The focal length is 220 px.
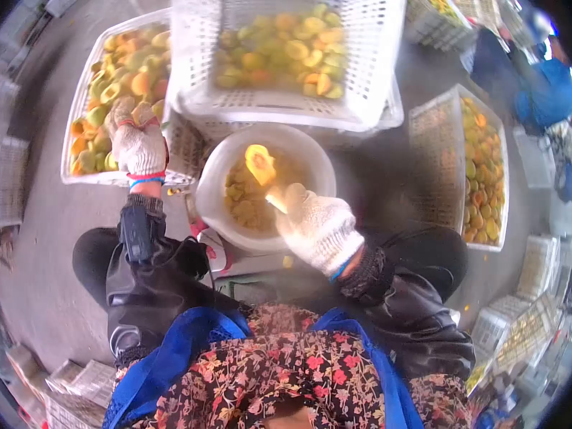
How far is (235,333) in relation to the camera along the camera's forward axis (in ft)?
0.903

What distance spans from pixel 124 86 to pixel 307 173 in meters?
0.511

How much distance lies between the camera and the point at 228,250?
666 millimetres

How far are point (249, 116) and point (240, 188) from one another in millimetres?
255

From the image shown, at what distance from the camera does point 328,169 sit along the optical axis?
0.460 metres

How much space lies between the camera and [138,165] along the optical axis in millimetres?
259

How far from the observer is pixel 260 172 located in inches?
10.72

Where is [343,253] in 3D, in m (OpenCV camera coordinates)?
(0.071, 0.048, 0.265)

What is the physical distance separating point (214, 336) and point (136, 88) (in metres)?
0.523

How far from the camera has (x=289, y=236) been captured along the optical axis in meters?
0.288

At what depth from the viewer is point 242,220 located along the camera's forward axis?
58.9 cm

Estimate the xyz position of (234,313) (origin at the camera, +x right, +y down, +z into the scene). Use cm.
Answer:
(-8.1, 15.9, 32.0)

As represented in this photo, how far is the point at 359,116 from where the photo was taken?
0.381m

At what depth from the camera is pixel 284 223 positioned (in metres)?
0.293

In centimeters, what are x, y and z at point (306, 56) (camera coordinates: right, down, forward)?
(5.5, -38.5, 43.0)
